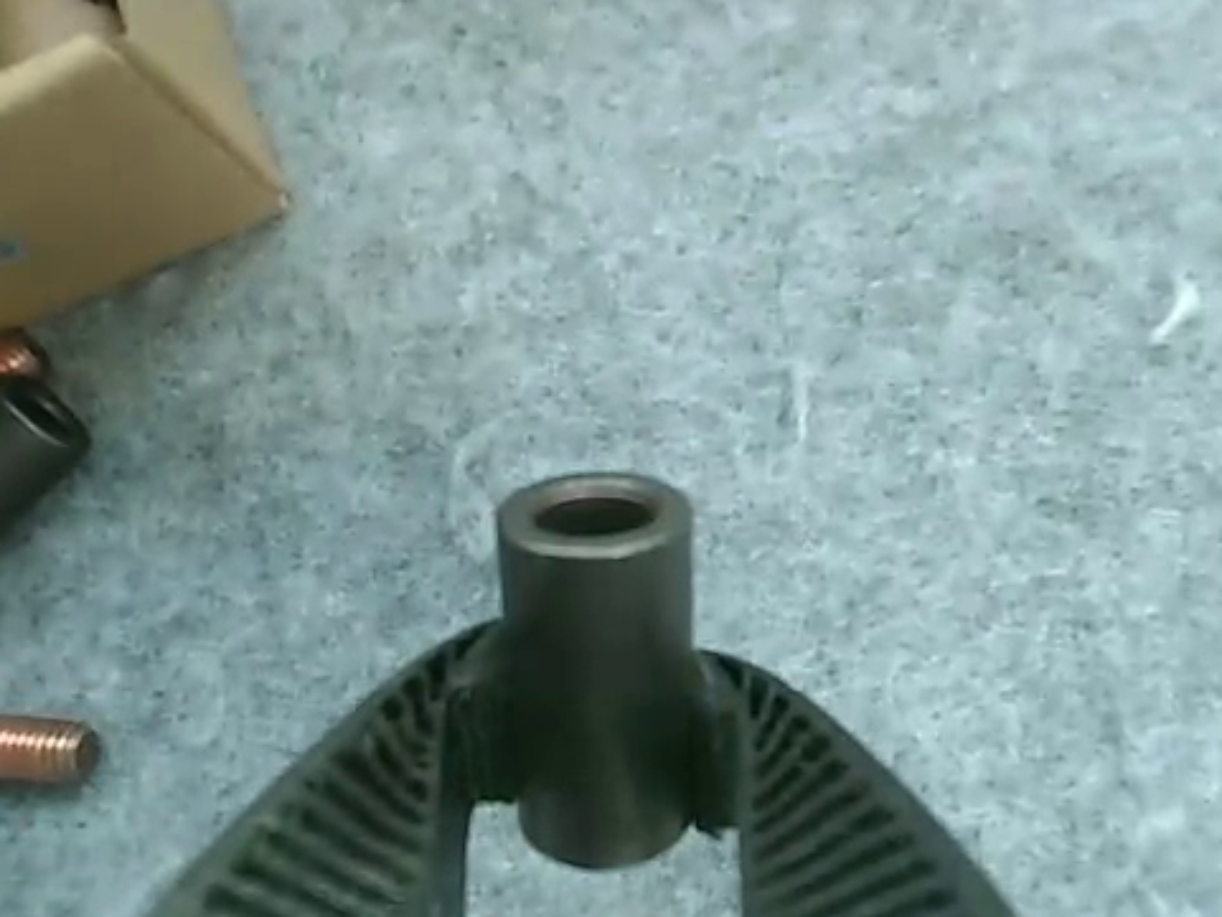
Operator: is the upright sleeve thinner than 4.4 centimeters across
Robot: Yes.
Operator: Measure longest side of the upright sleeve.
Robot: ~3.8 centimeters.
